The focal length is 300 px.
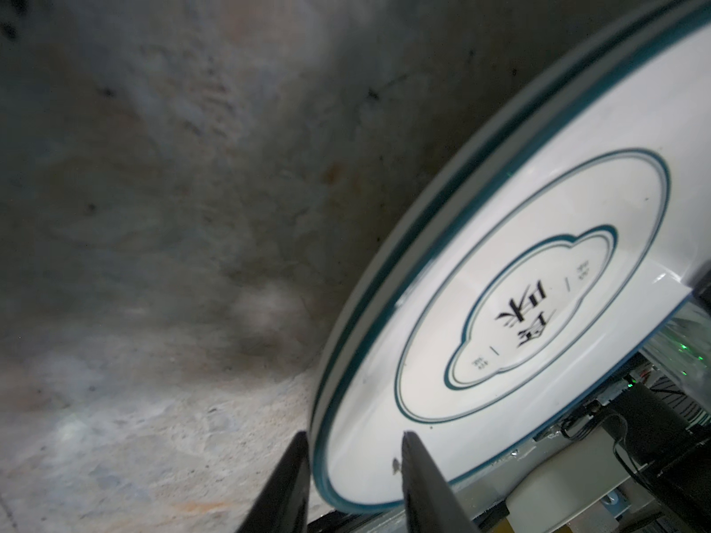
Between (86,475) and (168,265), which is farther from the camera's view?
(86,475)

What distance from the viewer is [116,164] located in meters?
0.052

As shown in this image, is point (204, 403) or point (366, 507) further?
point (366, 507)

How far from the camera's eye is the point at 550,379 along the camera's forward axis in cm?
17.5

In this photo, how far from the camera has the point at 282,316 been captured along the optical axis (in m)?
0.087

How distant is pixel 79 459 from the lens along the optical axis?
0.280 feet

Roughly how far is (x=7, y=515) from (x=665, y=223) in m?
0.243

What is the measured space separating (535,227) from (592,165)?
0.020m

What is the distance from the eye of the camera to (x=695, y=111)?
82 millimetres

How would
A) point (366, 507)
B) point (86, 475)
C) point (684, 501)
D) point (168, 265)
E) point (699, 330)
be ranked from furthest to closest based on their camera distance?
point (684, 501), point (699, 330), point (366, 507), point (86, 475), point (168, 265)

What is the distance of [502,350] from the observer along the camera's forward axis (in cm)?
13.4

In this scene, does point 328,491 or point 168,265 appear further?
point 328,491

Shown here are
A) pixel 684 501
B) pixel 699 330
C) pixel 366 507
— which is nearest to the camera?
pixel 366 507

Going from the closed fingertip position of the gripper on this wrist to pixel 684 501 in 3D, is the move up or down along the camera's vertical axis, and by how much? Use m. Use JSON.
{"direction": "down", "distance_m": 0.137}

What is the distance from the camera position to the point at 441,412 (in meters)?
0.140

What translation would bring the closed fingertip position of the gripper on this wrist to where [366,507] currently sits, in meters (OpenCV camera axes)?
(0.005, 0.037, 0.025)

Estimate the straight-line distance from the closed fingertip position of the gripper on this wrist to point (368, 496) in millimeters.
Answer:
40

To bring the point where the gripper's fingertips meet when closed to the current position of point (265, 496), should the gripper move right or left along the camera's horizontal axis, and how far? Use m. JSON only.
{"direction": "left", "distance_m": 0.019}

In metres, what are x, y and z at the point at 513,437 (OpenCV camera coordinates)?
(0.098, 0.099, 0.183)

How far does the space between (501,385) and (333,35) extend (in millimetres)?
162

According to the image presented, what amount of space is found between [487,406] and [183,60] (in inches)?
7.11

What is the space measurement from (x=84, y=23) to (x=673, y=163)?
149mm

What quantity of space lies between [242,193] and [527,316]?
118mm

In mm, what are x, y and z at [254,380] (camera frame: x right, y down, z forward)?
(-33, 35, 97)

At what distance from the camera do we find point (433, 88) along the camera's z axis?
68mm

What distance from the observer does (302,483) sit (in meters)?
0.077

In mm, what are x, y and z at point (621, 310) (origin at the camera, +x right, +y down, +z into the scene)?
(138, 22, 155)
